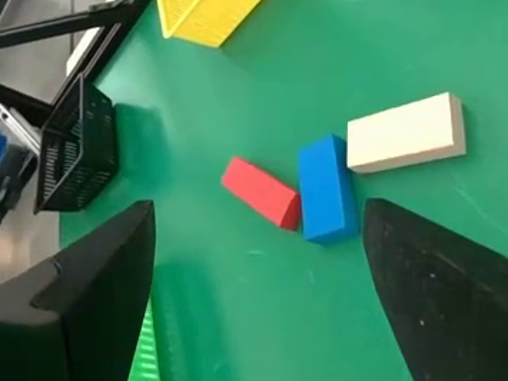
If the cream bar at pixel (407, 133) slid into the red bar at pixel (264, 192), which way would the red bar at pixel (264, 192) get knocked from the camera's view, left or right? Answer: left
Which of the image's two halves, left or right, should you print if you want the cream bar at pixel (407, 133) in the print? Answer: right
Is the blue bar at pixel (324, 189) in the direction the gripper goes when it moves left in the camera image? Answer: no
